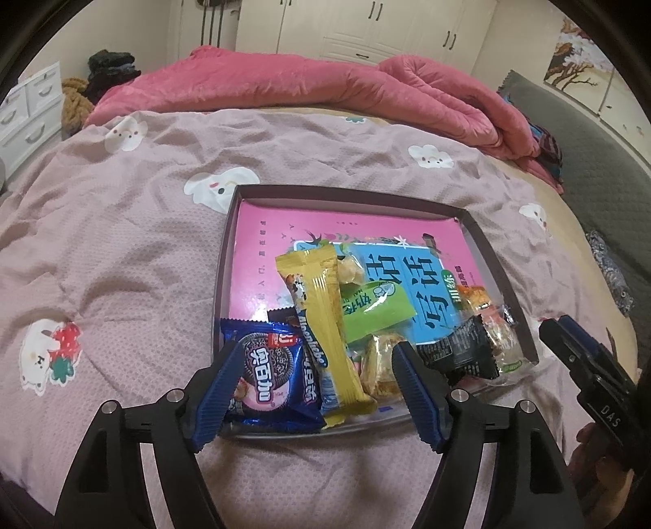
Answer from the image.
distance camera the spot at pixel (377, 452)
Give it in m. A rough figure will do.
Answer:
0.15 m
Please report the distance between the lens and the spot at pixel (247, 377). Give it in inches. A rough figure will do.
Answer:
5 in
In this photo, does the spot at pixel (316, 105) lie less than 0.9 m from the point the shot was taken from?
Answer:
Yep
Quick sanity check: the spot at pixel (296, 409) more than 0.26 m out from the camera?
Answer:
Nope
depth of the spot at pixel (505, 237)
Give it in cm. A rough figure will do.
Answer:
30 cm
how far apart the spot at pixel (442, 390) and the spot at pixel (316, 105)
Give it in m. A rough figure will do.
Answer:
0.66 m
